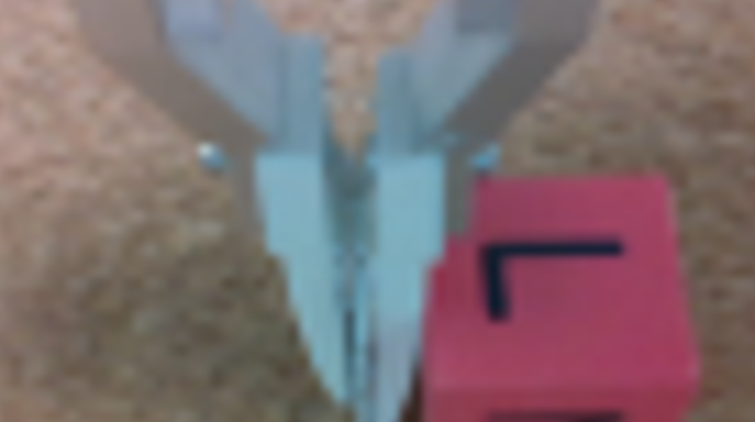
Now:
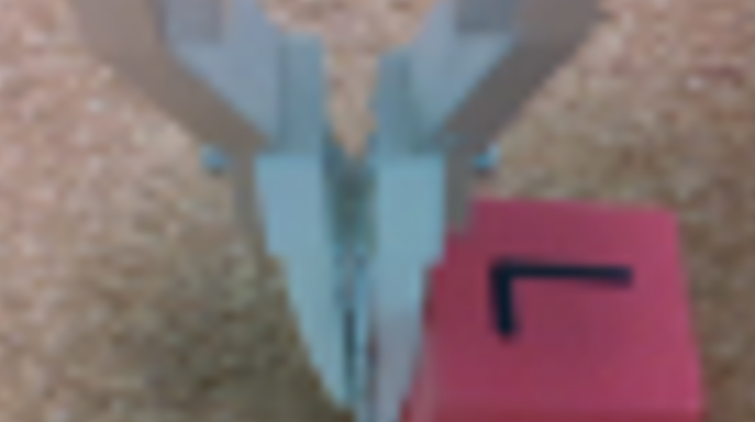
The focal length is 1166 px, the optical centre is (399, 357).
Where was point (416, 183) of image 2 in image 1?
moved
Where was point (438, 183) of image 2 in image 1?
moved
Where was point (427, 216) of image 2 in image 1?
moved
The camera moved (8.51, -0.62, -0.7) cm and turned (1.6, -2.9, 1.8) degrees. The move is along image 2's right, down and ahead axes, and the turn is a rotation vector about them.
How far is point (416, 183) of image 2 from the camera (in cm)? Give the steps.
In image 1: it moved, so can't triangulate
Depth: about 20.6 cm
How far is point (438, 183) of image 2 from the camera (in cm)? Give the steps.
In image 1: it moved, so can't triangulate
Depth: about 20.6 cm
